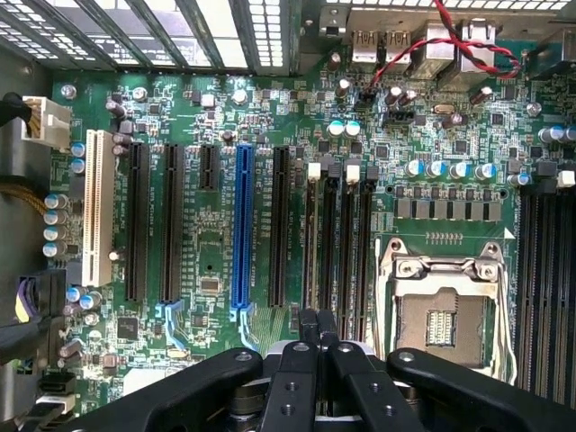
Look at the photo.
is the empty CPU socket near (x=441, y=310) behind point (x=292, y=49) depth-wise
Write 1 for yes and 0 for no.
1

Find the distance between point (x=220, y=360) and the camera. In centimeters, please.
About 10.0 centimeters

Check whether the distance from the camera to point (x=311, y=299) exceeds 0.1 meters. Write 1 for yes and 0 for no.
1

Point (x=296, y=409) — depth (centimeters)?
About 7.6 centimeters

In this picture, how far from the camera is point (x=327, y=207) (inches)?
About 7.9 inches

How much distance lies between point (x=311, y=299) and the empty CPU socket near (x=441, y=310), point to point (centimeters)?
About 7.5 centimeters

